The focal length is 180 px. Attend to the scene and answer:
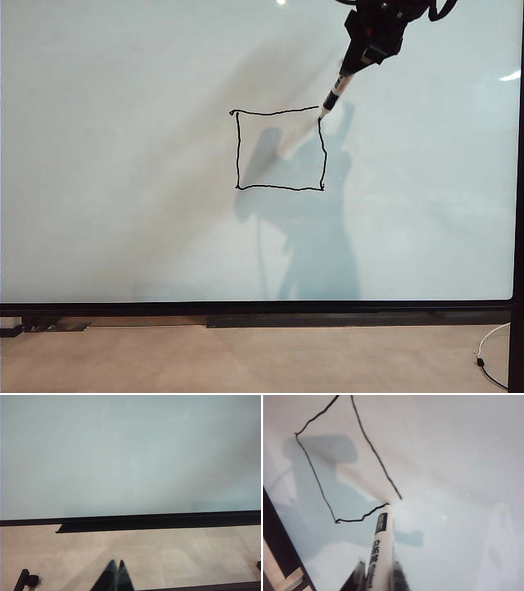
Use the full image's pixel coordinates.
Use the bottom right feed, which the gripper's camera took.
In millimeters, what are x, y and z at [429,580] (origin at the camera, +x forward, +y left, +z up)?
(192, -35, -90)

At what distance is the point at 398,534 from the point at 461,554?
65mm

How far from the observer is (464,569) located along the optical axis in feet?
0.54

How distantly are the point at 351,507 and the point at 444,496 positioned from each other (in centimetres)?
12.2

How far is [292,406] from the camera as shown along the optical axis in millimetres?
229

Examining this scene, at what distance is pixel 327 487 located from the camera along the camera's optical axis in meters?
0.24

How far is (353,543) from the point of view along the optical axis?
0.25 m

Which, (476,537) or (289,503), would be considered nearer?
(476,537)

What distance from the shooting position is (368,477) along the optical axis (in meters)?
0.19

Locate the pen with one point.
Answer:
[382, 538]

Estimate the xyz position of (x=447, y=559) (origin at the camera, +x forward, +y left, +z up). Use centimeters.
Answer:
(17.1, -4.8, -6.1)

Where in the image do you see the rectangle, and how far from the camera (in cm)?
[373, 450], 17.8 cm

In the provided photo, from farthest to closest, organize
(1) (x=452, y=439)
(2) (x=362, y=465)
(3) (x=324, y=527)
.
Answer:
(3) (x=324, y=527) > (2) (x=362, y=465) > (1) (x=452, y=439)

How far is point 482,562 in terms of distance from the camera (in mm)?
152

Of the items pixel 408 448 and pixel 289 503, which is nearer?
pixel 408 448

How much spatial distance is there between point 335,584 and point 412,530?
221 mm

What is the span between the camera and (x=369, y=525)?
218mm

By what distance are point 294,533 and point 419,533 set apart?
0.26m

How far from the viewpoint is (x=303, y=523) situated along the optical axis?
12.19 inches
